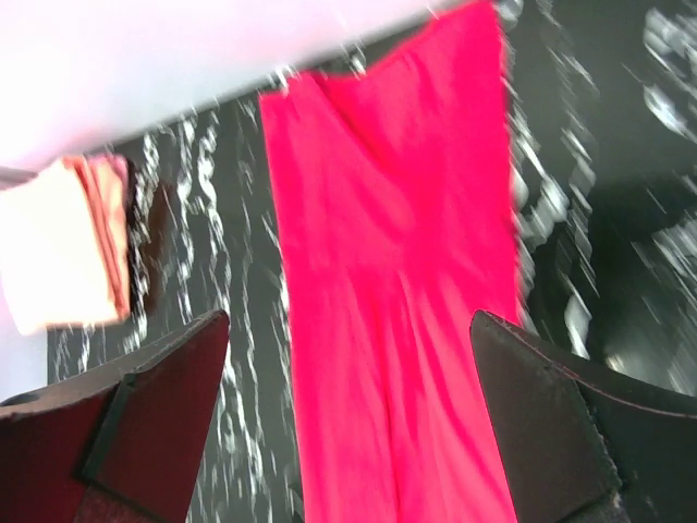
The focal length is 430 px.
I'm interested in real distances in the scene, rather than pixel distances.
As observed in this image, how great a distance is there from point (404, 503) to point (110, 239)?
1.552 ft

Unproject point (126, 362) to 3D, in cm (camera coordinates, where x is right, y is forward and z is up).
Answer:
(-5.2, 9.7, -2.2)

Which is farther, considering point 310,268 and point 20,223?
point 20,223

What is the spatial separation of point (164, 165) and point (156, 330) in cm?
21.4

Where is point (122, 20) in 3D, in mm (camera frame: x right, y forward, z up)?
(-197, 359, 210)

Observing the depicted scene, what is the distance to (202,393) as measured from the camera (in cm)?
12.4

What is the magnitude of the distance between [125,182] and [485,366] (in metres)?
0.585

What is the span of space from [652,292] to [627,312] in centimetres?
2.0

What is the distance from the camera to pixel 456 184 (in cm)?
35.7

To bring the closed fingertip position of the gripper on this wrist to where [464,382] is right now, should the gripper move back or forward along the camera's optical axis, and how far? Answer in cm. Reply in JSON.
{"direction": "forward", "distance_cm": 19.5}

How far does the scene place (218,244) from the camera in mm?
494

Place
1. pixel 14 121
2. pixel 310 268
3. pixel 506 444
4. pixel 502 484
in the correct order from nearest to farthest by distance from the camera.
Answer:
pixel 506 444, pixel 502 484, pixel 310 268, pixel 14 121

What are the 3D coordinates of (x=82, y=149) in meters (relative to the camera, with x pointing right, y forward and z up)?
(-0.400, 0.623, 0.172)

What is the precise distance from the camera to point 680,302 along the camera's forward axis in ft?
0.922

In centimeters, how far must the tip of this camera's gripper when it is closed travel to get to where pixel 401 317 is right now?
23.0

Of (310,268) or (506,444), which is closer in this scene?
(506,444)

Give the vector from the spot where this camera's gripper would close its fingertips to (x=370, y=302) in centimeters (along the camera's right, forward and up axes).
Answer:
(1.8, 24.0, -1.4)

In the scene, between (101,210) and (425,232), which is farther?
(101,210)

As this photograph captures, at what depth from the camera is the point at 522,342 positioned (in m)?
0.110

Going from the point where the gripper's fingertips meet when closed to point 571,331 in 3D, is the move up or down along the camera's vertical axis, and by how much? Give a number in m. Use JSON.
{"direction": "down", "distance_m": 0.029}

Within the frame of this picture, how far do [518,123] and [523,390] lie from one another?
11.30 inches

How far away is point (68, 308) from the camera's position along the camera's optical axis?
570 millimetres

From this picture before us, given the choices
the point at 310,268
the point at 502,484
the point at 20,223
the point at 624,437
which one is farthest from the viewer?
the point at 20,223

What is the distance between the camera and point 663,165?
0.289 metres

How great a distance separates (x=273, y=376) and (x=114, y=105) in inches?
14.68

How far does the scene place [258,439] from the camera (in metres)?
0.452

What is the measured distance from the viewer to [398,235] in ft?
1.246
